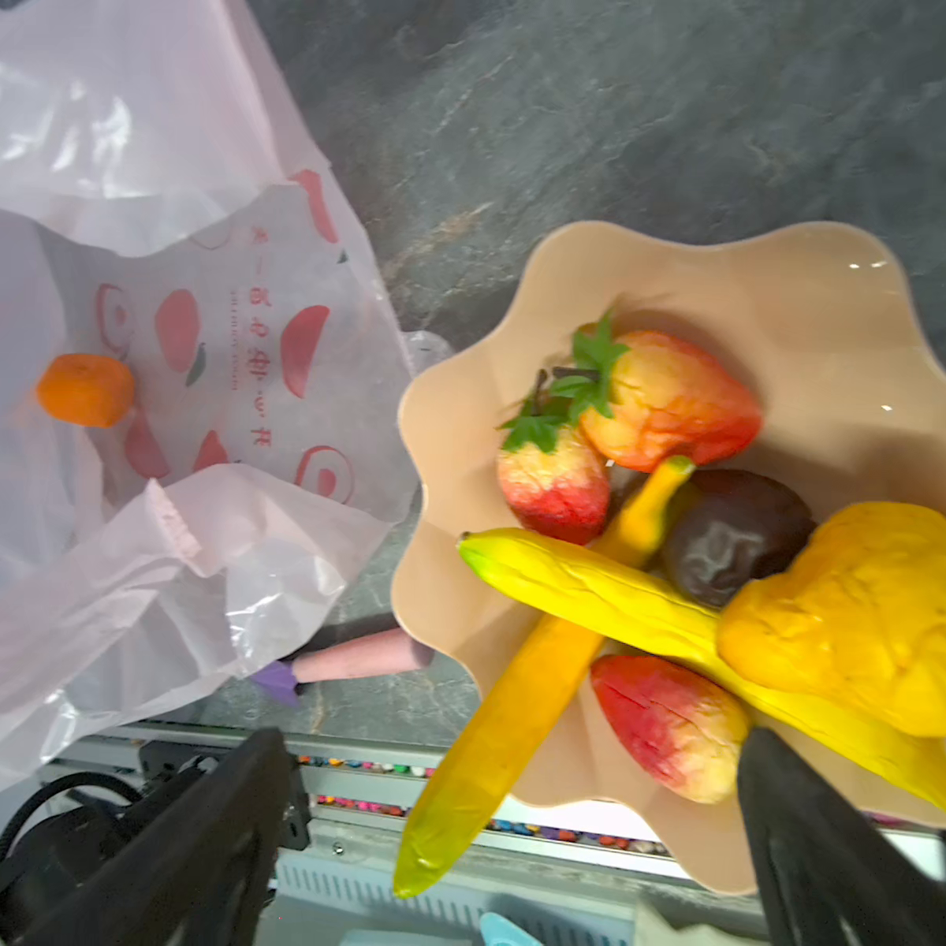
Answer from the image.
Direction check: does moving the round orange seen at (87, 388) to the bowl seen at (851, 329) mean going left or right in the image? right
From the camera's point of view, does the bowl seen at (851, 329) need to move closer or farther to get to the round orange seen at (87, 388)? farther
